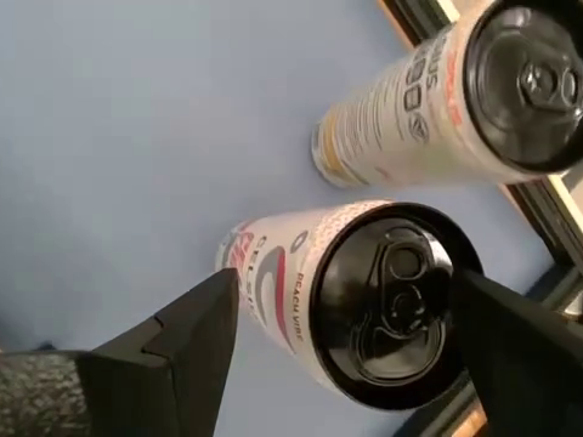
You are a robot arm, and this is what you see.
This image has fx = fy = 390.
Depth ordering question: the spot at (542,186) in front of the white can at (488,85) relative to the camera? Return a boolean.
False
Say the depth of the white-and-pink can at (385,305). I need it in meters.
0.095 meters
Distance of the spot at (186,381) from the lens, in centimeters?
7.0 centimeters
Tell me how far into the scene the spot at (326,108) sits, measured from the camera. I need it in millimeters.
234 millimeters
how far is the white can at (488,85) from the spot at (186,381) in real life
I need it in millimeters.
109 millimeters
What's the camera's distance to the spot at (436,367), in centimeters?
9.7 centimeters
